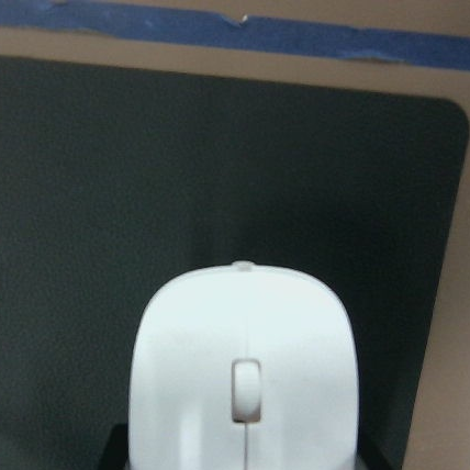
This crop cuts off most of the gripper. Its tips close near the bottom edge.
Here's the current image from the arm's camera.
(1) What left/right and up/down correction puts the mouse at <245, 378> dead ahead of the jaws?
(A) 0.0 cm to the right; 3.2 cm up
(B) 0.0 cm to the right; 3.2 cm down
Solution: A
